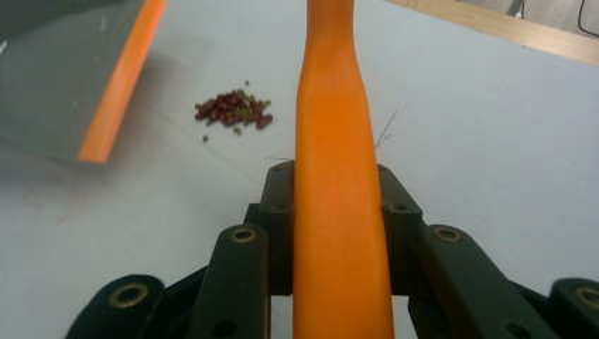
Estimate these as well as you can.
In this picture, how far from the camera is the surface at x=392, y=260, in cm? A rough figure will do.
The distance between the lens and the surface at x=392, y=260 is 8 cm.
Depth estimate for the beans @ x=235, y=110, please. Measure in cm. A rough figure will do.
The beans @ x=235, y=110 appears at a camera distance of 27 cm.
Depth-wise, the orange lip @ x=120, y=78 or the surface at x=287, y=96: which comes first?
Depth-wise, of the orange lip @ x=120, y=78 and the surface at x=287, y=96, the nearer is the orange lip @ x=120, y=78.
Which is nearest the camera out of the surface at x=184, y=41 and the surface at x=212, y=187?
Between the surface at x=212, y=187 and the surface at x=184, y=41, the nearer to the camera turns out to be the surface at x=212, y=187.
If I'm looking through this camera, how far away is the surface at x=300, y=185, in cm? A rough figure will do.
Along the camera's viewing axis, the surface at x=300, y=185 is 8 cm out.
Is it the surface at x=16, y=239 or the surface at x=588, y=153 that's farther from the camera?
Seen from the camera, of the surface at x=16, y=239 and the surface at x=588, y=153 the further one is the surface at x=588, y=153.
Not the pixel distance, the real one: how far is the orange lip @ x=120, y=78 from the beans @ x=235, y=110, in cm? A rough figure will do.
The real-world distance between the orange lip @ x=120, y=78 and the beans @ x=235, y=110 is approximately 9 cm.
